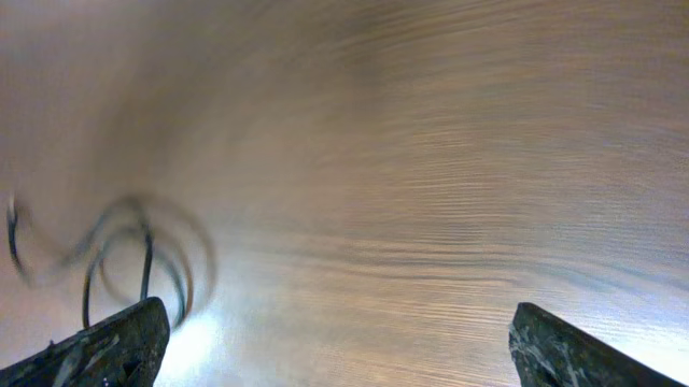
Of the spot at pixel 584,225 and the spot at pixel 87,19, which sits deeper in the scene? Return JSON. Answer: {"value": "spot at pixel 87,19"}
Which of these is closer to the viewer: the spot at pixel 110,226 or the spot at pixel 424,206? Return JSON. Answer: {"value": "spot at pixel 424,206"}
the spot at pixel 546,238 vs the spot at pixel 240,314, which is further away
Return JSON. Answer: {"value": "spot at pixel 240,314"}
How far does the spot at pixel 250,276 lie from the point of view of this shot in metres? Return JSON. Answer: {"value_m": 0.316}
